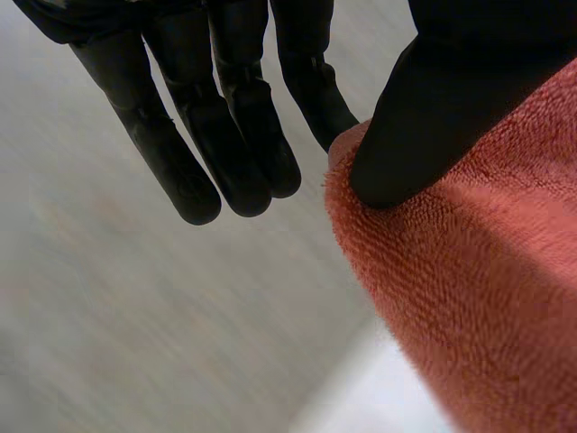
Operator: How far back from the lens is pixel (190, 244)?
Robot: 50.0 centimeters.
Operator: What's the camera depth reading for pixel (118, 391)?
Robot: 45.5 centimeters.
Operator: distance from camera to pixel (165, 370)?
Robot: 47.4 centimeters.
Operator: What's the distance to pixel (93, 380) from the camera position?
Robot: 44.8 centimeters.
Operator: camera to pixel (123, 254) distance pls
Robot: 47.5 centimeters.
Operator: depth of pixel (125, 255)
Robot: 47.6 centimeters.
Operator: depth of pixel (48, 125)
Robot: 46.6 centimeters.
